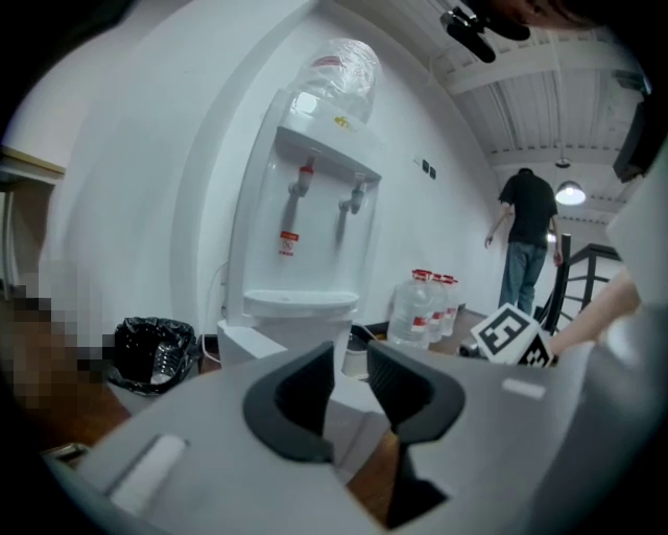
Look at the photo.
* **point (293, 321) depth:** 28.0 cm.
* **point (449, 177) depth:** 130.2 cm.
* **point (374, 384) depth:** 9.4 cm.
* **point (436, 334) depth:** 105.0 cm.
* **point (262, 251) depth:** 25.6 cm.
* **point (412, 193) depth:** 103.4 cm.
